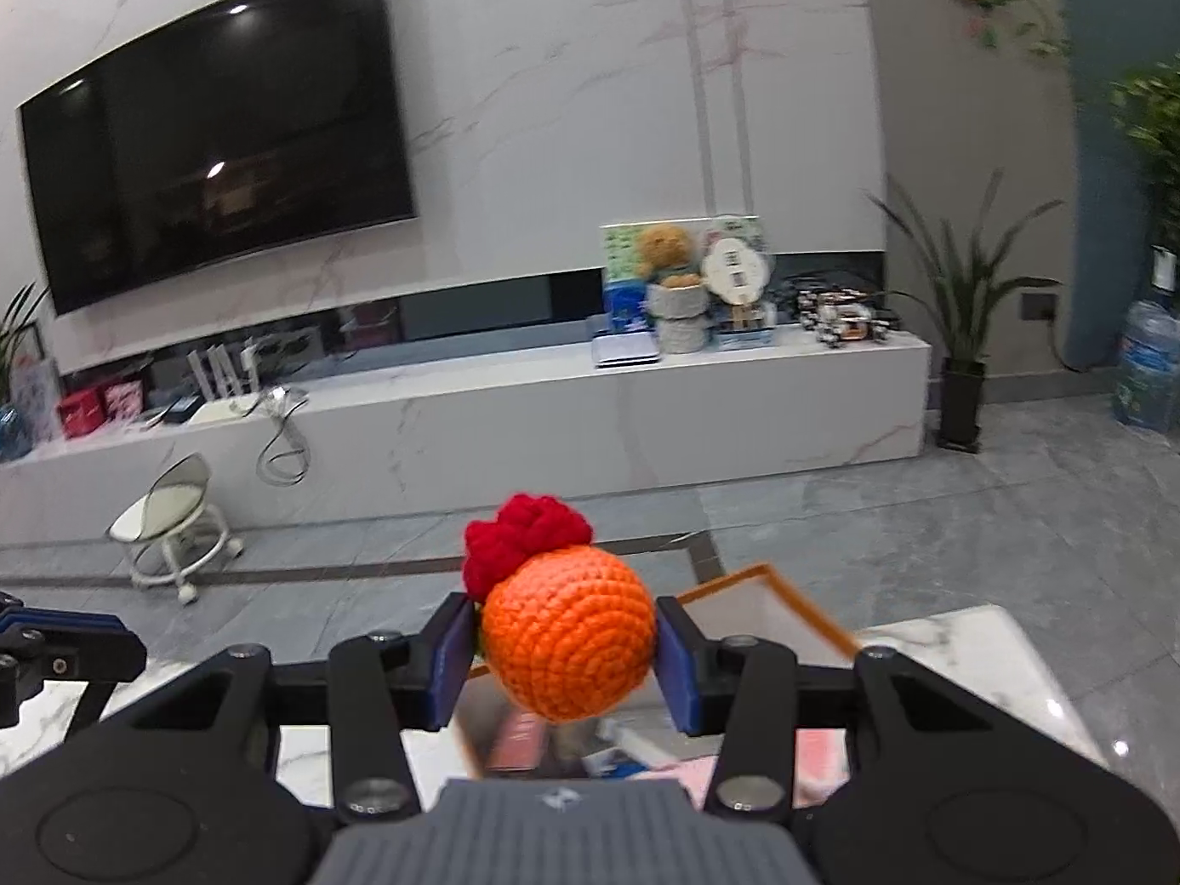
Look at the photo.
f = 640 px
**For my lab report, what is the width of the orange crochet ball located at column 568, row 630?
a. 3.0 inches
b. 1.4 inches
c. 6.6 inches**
b

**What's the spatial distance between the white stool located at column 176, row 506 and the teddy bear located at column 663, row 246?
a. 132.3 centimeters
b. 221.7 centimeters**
a

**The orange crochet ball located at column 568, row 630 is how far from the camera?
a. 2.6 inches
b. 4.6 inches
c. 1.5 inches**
b

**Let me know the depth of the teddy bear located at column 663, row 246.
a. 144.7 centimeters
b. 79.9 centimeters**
a

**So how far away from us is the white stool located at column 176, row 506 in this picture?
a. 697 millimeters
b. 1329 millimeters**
b

